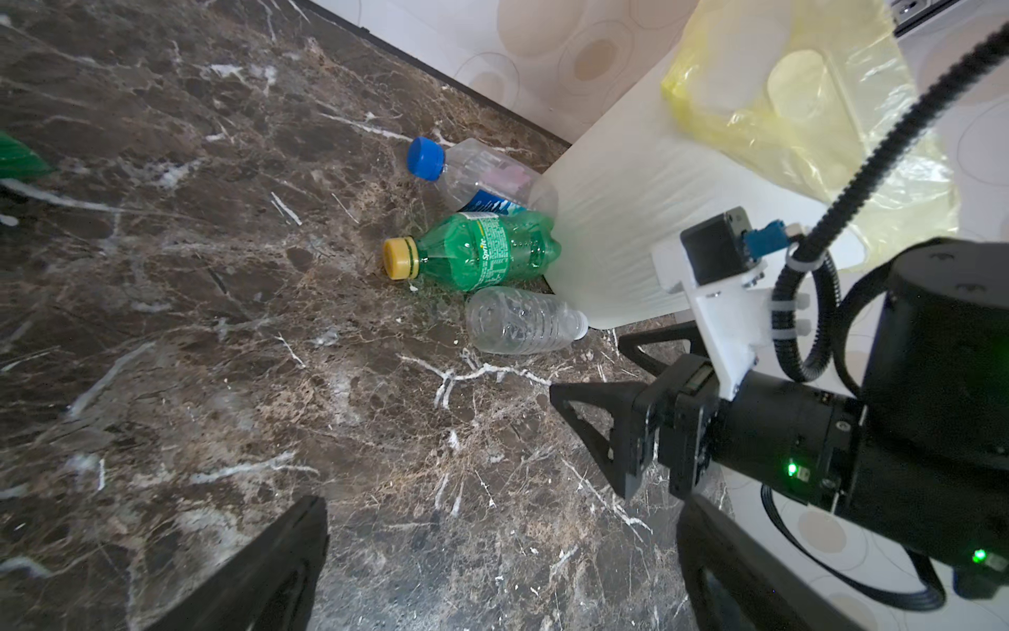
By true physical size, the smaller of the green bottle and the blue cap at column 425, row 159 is the blue cap.
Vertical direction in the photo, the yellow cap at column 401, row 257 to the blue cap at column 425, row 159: up.
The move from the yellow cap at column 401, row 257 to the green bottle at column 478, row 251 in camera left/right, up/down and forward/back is 2.2 in right, 0.3 in up and 0.8 in forward.
